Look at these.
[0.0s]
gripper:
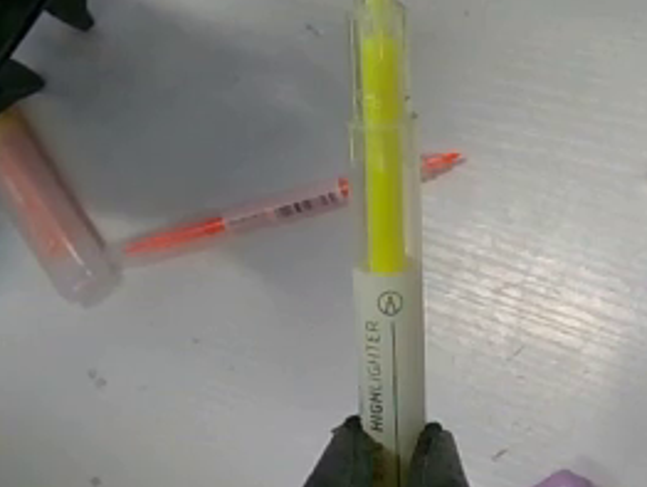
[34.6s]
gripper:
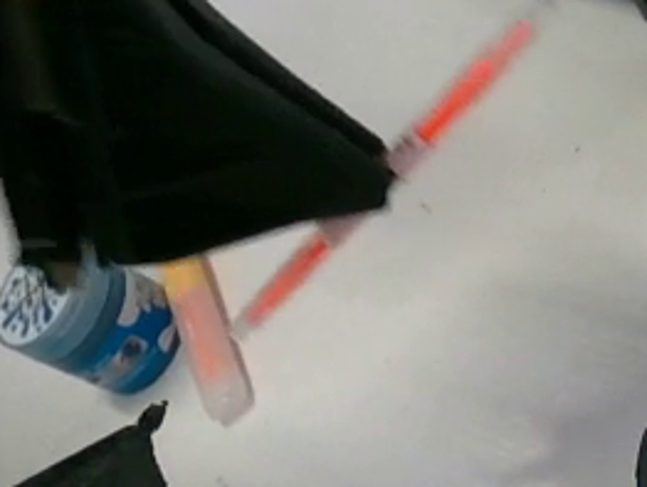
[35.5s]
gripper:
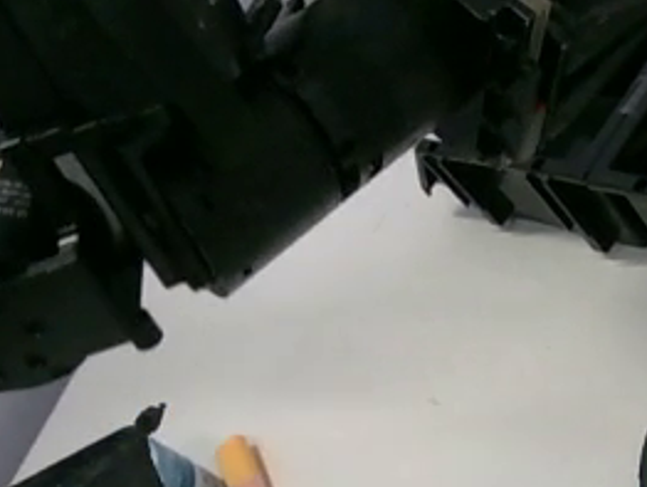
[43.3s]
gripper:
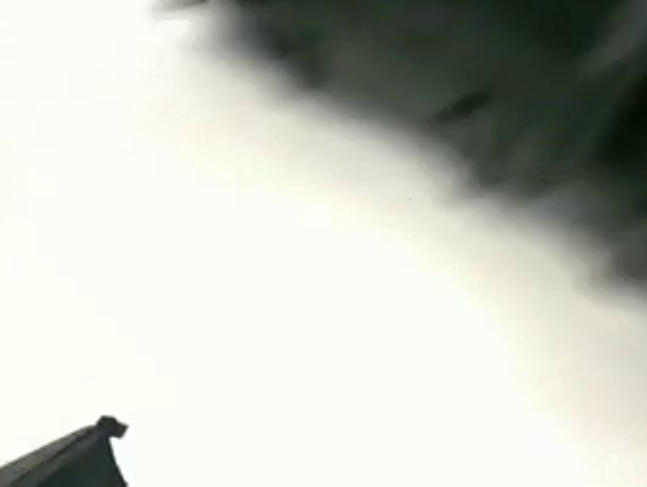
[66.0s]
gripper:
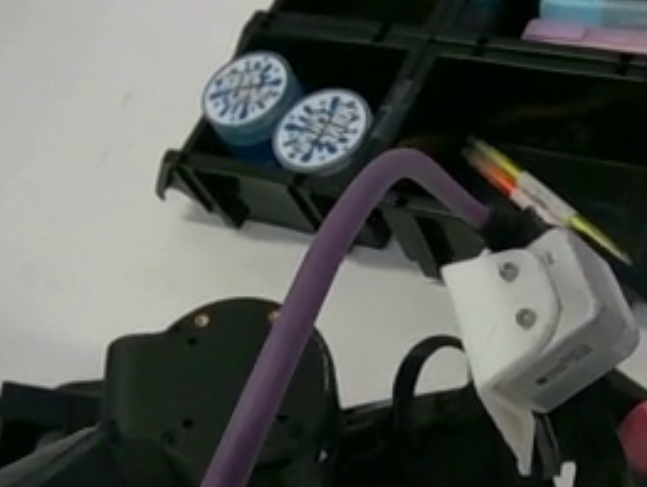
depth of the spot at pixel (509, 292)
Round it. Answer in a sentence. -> From where the picture was taken, the spot at pixel (509, 292) is about 11 inches away.
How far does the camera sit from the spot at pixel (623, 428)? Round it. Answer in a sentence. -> From where the picture was taken, the spot at pixel (623, 428) is about 15 inches away.
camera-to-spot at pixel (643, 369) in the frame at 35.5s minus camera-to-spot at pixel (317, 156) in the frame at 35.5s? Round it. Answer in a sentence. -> How much farther the spot at pixel (643, 369) in the frame at 35.5s is than the spot at pixel (317, 156) in the frame at 35.5s from the camera: 7 inches.
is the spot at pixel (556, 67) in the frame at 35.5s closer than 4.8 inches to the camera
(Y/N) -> N.
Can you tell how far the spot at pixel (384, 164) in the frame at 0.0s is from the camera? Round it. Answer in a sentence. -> The z-distance from the camera to the spot at pixel (384, 164) in the frame at 0.0s is 5 inches.
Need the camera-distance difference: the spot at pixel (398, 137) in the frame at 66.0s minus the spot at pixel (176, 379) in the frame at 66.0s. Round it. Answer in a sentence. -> The spot at pixel (398, 137) in the frame at 66.0s is farther from the camera than the spot at pixel (176, 379) in the frame at 66.0s by 12 inches.
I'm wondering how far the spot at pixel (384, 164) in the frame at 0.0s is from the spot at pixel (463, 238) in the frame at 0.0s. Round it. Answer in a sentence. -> The distance of the spot at pixel (463, 238) in the frame at 0.0s from the spot at pixel (384, 164) in the frame at 0.0s is about 9 inches.
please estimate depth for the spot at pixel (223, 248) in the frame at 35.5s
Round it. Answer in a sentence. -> The z-distance from the camera to the spot at pixel (223, 248) in the frame at 35.5s is 11 inches.
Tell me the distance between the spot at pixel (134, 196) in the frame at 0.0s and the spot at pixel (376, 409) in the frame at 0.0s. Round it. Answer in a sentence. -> The Euclidean distance from the spot at pixel (134, 196) in the frame at 0.0s to the spot at pixel (376, 409) in the frame at 0.0s measures 11 inches.
